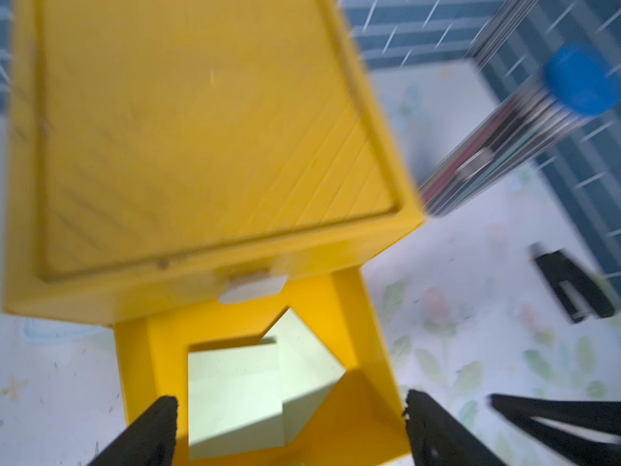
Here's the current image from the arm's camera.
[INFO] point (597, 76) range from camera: 25.7 cm
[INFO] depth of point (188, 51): 13.8 cm
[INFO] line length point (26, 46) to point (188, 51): 7.1 cm
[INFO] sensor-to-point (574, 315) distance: 42.0 cm
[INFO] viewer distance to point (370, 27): 48.5 cm
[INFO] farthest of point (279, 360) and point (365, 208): point (279, 360)
